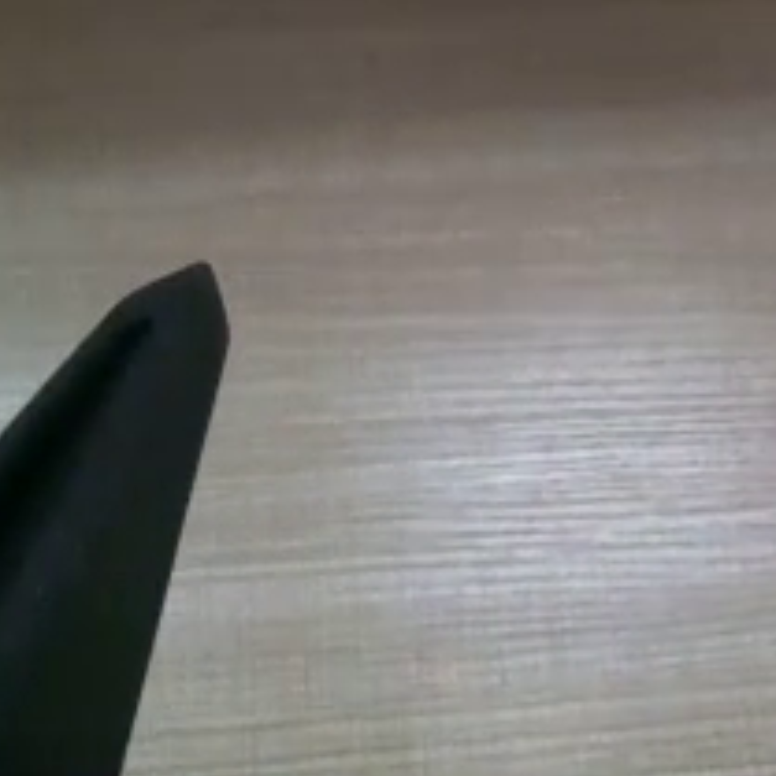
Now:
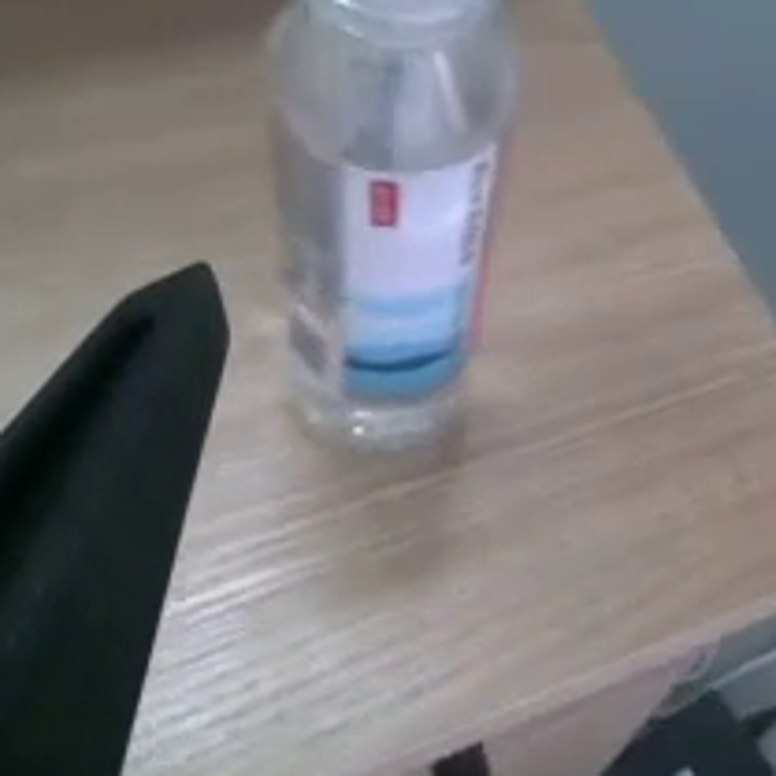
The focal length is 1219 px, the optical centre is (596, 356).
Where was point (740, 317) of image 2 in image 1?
out of view
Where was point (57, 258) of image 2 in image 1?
out of view
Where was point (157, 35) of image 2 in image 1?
out of view
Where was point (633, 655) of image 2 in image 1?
out of view
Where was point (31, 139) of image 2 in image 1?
out of view
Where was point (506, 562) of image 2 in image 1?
out of view
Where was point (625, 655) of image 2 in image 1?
out of view
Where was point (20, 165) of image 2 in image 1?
out of view
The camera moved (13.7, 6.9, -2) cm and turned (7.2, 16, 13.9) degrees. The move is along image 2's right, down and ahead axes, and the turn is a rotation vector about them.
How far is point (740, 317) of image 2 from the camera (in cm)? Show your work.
Match in image 1: out of view, so can't triangulate
Depth by eye: about 44.5 cm
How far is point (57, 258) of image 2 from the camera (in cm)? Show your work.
Match in image 1: out of view, so can't triangulate
Depth by eye: about 39.6 cm
